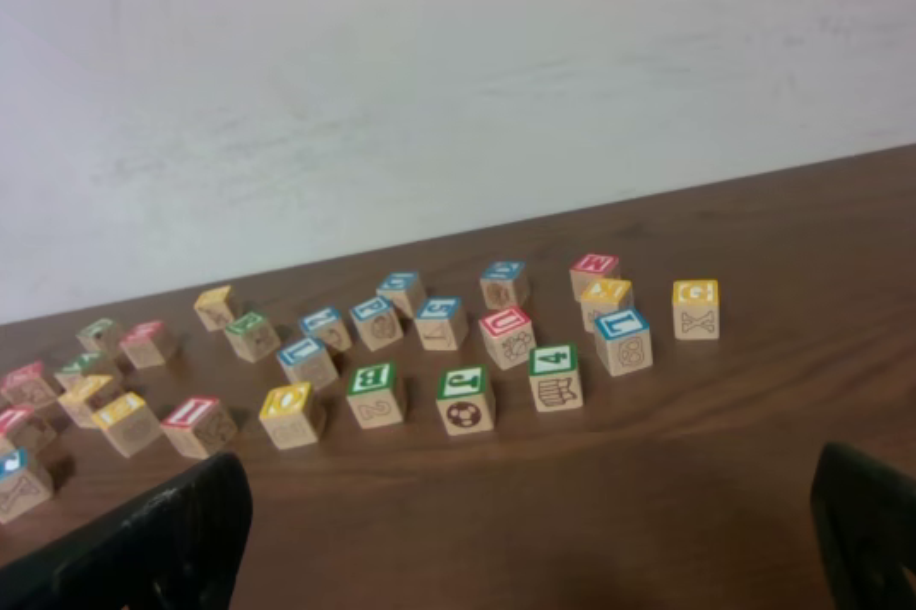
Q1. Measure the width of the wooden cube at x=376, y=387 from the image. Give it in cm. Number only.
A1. 3.5

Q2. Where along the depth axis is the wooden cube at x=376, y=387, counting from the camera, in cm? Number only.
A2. 36.0

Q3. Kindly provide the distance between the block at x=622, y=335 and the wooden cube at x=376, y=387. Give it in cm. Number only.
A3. 16.2

